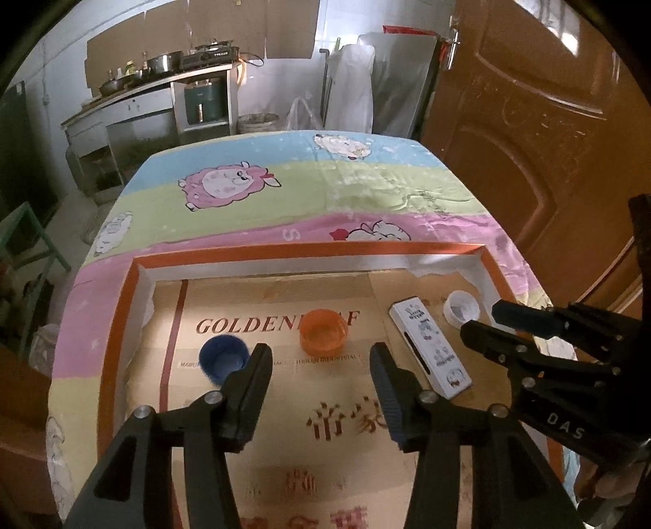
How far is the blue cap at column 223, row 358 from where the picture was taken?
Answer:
~13.7 cm
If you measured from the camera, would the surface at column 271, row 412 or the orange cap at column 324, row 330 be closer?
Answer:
the surface at column 271, row 412
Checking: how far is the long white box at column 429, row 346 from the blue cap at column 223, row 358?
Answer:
~13.0 cm
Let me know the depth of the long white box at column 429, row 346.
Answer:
~15.0 cm
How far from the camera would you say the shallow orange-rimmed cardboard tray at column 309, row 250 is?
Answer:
~17.6 cm
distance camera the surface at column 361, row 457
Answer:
~11.7 cm
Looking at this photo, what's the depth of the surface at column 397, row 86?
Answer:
~102.0 cm
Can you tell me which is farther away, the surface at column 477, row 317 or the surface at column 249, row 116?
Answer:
the surface at column 249, row 116
